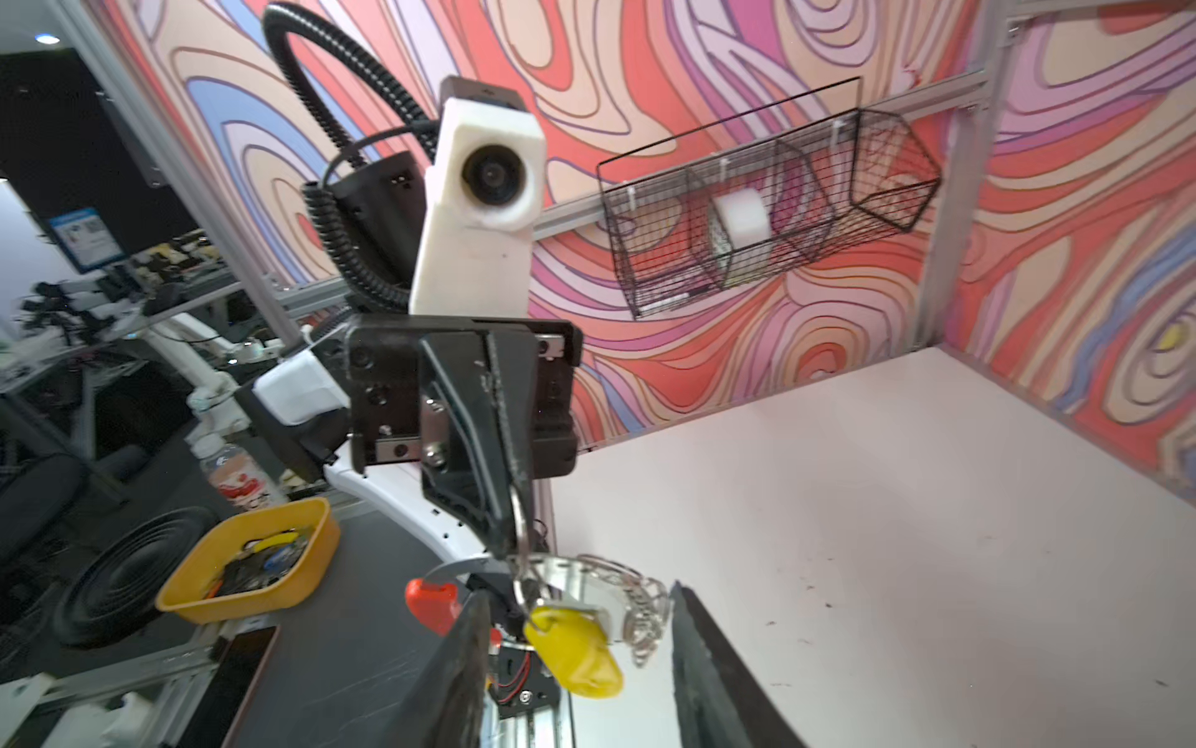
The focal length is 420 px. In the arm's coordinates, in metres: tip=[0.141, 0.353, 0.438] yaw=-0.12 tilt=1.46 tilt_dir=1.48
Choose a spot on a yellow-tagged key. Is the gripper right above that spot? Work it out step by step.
Yellow-tagged key: pixel (570, 640)
Going straight down, the gripper lands at: (599, 692)
Offset right in the image ≈ -0.004 m
Offset up in the image ≈ 0.005 m
Image right, in the arm's axes = (cos(yaw), sin(yaw)) = (cos(-0.12), sin(-0.12)) = (0.993, -0.120)
Image up, in the arm's axes = (-sin(yaw), cos(yaw)) = (0.120, 0.993)
Move = offset right · image right + offset up · image up = -0.004 · (0.993, -0.120) + 0.005 · (0.120, 0.993) = (-0.003, 0.005) m
Target = tip + move = (0.141, 0.353) + (-0.003, 0.005) = (0.138, 0.358) m
Distance to move = √((-0.003)² + 0.005²) = 0.006 m
Lined up (within 0.02 m)? 0.006 < 0.02, so yes
